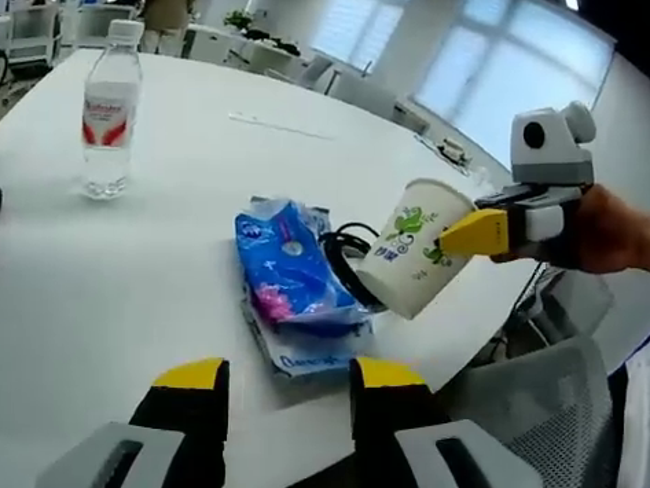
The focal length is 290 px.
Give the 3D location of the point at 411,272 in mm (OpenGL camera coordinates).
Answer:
(53, -18, -172)

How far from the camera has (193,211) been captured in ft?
0.93

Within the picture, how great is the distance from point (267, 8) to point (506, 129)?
5158mm

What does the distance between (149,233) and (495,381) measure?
1.285 feet

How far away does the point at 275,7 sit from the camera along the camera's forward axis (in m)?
4.19

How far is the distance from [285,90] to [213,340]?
101.3 cm

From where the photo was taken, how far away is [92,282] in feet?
0.55

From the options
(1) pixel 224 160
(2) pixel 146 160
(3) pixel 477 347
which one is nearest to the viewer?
(2) pixel 146 160

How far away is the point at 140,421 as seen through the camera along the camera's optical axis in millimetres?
56

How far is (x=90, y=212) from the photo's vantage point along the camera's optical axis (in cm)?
20.7

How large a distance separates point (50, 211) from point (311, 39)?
4.66m

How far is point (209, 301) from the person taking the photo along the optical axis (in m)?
0.21

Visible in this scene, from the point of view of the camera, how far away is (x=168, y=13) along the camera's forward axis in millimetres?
1629

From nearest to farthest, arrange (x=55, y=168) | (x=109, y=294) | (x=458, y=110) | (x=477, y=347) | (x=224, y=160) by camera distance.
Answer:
(x=109, y=294) → (x=55, y=168) → (x=477, y=347) → (x=224, y=160) → (x=458, y=110)

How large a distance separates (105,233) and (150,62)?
78.3 cm

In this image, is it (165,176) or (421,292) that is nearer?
(421,292)

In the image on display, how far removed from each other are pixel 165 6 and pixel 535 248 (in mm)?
2882

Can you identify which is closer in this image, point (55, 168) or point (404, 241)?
point (404, 241)

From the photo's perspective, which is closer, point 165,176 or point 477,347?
point 165,176

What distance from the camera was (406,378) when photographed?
0.289ft

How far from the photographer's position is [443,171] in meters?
1.15

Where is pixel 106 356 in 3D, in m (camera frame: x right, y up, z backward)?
(-0.139, -0.076, -0.139)

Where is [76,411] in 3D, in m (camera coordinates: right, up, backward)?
(-0.142, -0.103, -0.102)
